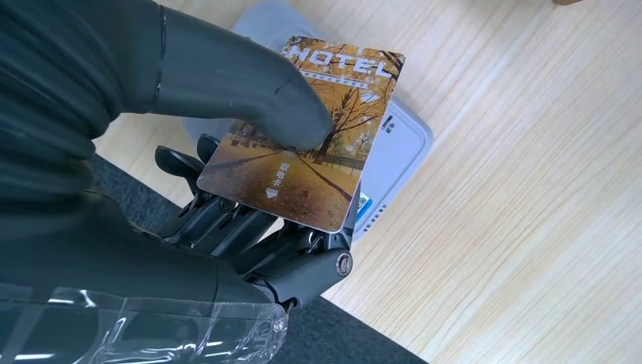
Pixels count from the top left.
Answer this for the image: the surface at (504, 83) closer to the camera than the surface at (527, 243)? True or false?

True

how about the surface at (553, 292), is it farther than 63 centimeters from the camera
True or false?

False

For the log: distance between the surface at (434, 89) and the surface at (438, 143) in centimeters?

3.5 centimeters

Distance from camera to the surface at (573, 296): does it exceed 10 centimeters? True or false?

True

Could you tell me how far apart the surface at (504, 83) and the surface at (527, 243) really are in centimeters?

12.1 centimeters

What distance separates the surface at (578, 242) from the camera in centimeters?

25.0 centimeters

